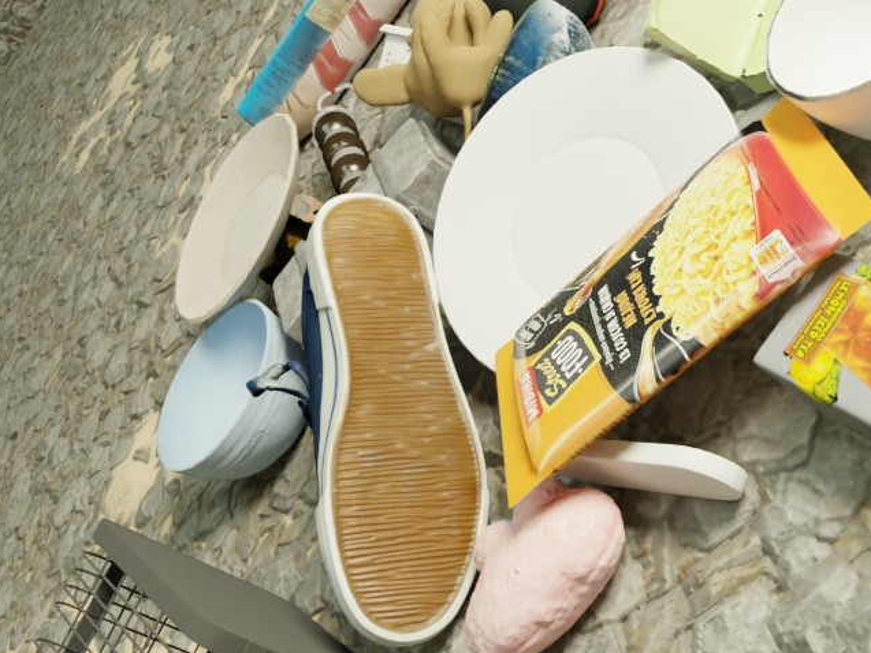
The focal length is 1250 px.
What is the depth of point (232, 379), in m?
0.960
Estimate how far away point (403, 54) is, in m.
0.958
